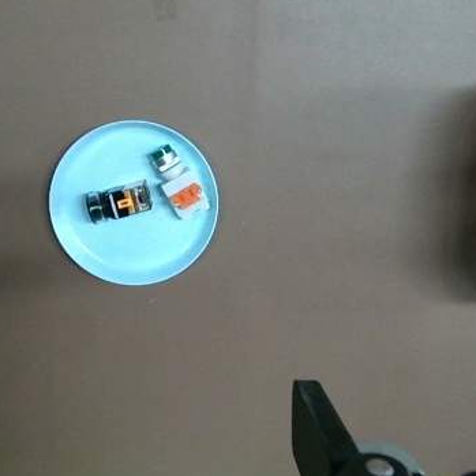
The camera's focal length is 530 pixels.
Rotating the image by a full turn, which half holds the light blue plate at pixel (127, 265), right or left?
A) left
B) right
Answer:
A
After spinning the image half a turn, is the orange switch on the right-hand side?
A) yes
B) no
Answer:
A
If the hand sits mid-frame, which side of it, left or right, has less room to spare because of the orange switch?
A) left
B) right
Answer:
A
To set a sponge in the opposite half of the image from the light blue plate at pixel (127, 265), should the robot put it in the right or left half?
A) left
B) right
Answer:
B
